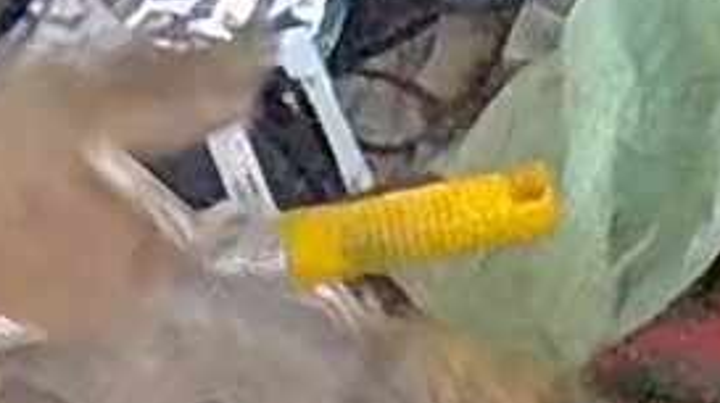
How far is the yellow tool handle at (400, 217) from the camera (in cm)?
62.0
